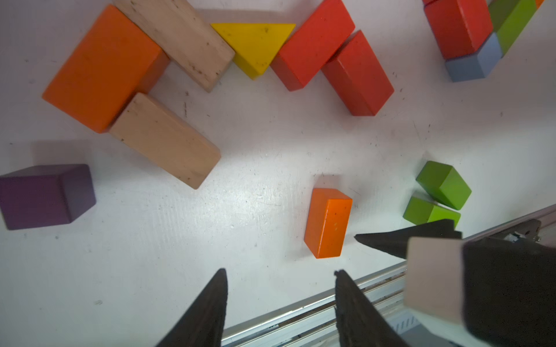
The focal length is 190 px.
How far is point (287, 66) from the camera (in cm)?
13.8
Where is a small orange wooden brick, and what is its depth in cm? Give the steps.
Position in the image: (331, 203)
Edges: (307, 220), (346, 227)
Span in the image = sqrt((346 - 307)^2 + (227 - 220)^2) = 40 px
Physical span: about 3.8 cm
Distance from the camera = focal length * physical span / span in the image = 190 * 3.8 / 40 = 18.1 cm
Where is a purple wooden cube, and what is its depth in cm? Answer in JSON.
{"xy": [53, 200], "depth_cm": 11.2}
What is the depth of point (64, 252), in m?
0.14
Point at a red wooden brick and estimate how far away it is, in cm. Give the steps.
Position in the image: (323, 33)
Edges: (298, 30), (329, 58)
Span in the image = sqrt((329 - 298)^2 + (58 - 30)^2) = 42 px
Physical span: about 2.9 cm
Distance from the camera = focal length * physical span / span in the image = 190 * 2.9 / 42 = 13.1 cm
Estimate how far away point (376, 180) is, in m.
0.23
